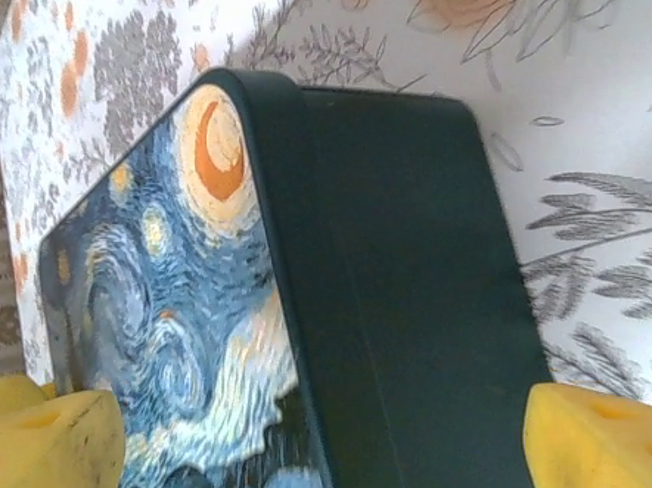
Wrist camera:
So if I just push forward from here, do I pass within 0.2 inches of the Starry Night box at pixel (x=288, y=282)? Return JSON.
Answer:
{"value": false}
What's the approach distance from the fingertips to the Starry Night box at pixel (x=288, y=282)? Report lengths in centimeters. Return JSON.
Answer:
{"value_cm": 1.7}
